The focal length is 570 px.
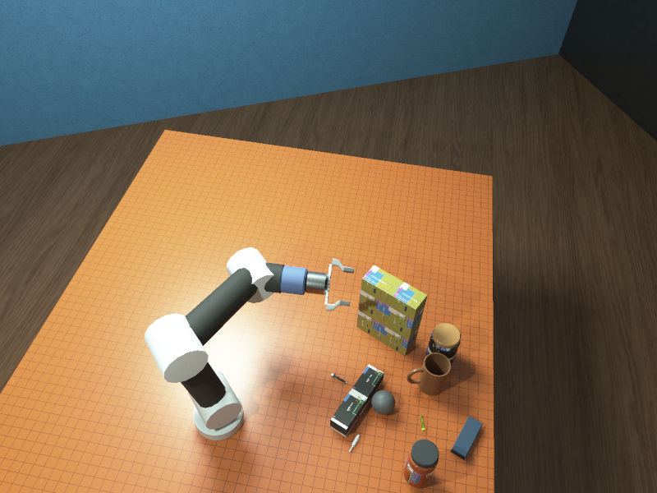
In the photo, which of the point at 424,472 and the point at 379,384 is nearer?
the point at 424,472

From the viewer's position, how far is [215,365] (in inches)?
57.83

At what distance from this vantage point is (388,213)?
185.4 centimetres

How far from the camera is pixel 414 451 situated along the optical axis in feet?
3.95

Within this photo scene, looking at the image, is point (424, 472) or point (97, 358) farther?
point (97, 358)

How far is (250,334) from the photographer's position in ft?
5.03

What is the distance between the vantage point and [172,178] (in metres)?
1.94

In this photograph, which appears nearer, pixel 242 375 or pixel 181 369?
pixel 181 369

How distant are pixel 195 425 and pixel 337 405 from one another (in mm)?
337

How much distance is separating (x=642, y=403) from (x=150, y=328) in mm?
2071

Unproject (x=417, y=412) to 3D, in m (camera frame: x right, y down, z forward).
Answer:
(0.217, 0.403, 1.399)

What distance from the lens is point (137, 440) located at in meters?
1.33

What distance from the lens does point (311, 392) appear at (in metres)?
1.43

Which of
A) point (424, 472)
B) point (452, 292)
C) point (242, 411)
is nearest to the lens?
point (424, 472)

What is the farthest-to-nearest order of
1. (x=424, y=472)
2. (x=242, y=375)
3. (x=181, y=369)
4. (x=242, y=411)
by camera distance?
1. (x=242, y=375)
2. (x=242, y=411)
3. (x=424, y=472)
4. (x=181, y=369)

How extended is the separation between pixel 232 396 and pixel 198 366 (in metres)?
0.22

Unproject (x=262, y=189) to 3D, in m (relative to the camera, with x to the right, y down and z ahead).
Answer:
(-0.220, -0.190, 1.913)

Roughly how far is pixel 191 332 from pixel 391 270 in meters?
0.76

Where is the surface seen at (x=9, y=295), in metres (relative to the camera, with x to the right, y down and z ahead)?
(-1.431, 0.219, 2.578)

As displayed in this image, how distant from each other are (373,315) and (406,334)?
100mm

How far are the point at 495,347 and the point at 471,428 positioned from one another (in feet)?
3.85

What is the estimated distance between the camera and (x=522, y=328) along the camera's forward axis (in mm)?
2538

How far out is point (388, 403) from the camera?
1356 mm
